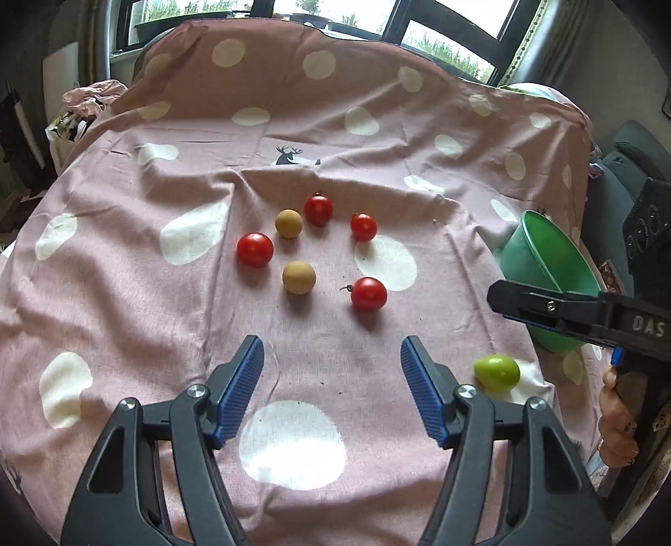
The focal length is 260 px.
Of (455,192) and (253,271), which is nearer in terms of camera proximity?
(253,271)

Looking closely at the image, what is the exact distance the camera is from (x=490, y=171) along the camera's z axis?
471mm

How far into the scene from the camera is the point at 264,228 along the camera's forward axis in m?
0.23

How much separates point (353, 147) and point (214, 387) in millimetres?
389

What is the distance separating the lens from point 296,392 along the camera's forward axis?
6.16 inches

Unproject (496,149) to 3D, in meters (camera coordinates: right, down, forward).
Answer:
(0.379, -0.297, 0.471)

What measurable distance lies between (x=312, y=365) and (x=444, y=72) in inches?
26.86

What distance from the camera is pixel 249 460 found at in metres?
0.11

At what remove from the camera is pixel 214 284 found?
0.16m

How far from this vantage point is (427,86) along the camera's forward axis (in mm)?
439

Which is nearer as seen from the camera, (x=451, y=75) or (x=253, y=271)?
(x=253, y=271)

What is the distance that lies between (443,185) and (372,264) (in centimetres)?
24.1

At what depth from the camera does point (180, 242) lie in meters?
0.18

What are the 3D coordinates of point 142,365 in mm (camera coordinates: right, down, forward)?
(-126, 58, 125)

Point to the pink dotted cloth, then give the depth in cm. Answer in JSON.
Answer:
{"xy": [126, 269], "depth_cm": 15.9}

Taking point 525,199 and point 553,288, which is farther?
point 525,199

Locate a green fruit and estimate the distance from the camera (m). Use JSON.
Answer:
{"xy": [497, 372], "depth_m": 0.169}

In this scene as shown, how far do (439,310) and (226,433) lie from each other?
0.21m

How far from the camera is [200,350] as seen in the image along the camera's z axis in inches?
5.04

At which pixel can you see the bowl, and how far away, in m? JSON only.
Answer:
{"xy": [541, 261], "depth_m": 0.199}
